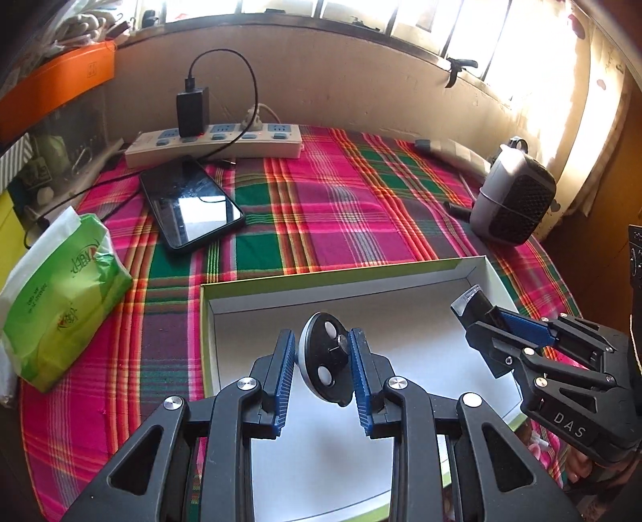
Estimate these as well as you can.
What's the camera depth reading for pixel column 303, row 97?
I'd estimate 37.9 centimetres.
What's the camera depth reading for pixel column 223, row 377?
I'd estimate 13.2 centimetres.
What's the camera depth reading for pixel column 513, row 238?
I'd estimate 26.4 centimetres.
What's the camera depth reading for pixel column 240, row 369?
I'd estimate 13.9 centimetres.
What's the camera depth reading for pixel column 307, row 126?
I'd estimate 38.9 centimetres.
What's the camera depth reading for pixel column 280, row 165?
I'd estimate 28.7 centimetres.
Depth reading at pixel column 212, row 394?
Roughly 10.5 centimetres.
